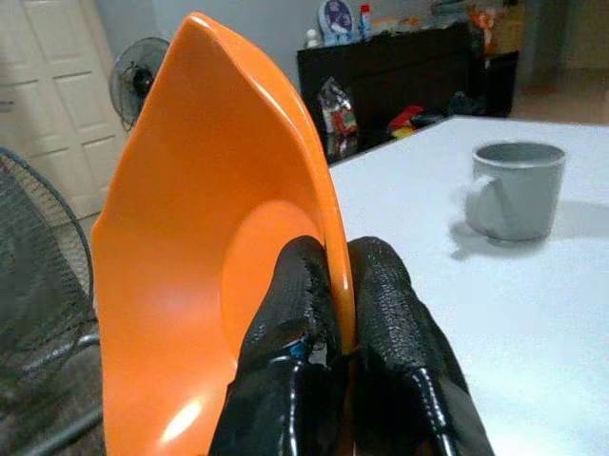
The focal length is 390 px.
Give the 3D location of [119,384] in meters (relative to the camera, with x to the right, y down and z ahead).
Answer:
(-0.090, 0.077, 0.187)

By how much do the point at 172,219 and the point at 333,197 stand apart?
12.8 cm

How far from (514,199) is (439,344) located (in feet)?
1.14

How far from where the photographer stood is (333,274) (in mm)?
72

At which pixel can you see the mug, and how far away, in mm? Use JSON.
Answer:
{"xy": [513, 189], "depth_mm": 357}

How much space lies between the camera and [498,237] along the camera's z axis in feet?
1.28

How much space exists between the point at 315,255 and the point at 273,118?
0.127ft

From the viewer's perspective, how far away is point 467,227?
422 millimetres

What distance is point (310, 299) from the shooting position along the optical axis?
0.210 feet

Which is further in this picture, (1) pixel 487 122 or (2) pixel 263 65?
(1) pixel 487 122

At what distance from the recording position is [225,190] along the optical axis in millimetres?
162

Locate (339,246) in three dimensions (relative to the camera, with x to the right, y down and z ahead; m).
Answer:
(0.006, 0.004, 0.072)

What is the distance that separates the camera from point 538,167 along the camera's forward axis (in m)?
0.34

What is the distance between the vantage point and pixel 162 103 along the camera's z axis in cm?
13.8

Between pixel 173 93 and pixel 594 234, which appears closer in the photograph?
pixel 173 93

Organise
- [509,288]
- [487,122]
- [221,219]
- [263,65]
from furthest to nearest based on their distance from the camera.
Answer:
[487,122] → [509,288] → [221,219] → [263,65]

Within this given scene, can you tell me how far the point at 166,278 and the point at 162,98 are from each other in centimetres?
9.5

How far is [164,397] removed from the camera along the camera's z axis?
185 millimetres
